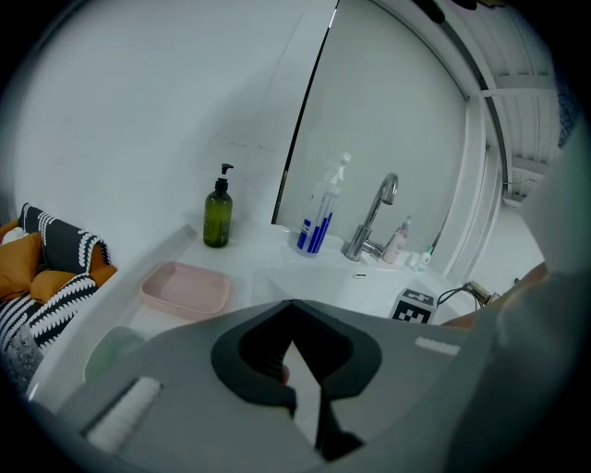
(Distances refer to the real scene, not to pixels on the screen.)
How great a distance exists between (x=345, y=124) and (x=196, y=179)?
1.913 feet

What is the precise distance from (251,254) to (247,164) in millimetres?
223

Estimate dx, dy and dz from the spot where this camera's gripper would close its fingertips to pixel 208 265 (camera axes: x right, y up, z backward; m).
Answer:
(-0.169, -0.008, -0.130)

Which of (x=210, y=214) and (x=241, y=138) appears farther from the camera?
(x=241, y=138)

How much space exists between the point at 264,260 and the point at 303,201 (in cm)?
32.1

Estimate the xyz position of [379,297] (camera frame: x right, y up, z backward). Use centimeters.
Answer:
(30.5, -22.6, -41.8)

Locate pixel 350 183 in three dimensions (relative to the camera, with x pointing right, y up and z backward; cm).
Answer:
(25.4, 22.0, -56.1)

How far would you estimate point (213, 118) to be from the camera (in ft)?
0.85

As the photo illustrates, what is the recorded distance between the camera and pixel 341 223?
62.2 cm

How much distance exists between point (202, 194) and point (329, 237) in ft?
1.27

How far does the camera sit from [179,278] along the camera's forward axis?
18.1 centimetres

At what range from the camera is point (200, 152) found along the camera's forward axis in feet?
0.93

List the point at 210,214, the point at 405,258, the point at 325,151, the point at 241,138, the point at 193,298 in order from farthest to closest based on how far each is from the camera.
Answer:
the point at 405,258, the point at 325,151, the point at 241,138, the point at 210,214, the point at 193,298

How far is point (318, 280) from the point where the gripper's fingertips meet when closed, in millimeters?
241

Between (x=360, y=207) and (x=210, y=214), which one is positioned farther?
(x=360, y=207)

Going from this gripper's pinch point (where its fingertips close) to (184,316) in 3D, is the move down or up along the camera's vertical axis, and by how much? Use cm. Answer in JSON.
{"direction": "down", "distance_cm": 4.6}

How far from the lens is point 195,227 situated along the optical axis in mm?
320

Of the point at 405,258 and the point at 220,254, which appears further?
the point at 405,258

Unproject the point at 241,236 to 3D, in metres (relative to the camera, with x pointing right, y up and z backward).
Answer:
(-0.134, -0.008, -0.355)

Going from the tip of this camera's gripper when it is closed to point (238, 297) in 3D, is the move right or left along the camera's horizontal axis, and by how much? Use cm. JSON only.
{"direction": "left", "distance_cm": 9.1}

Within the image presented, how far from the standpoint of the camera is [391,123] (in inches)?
19.29

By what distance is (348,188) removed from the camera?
56.8 cm

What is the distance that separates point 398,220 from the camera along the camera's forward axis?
2.241 ft

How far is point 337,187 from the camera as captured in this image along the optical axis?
0.29 meters

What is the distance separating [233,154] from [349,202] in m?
0.50

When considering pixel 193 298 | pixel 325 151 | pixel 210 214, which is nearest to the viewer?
pixel 193 298

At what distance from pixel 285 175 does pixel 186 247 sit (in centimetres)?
40.1
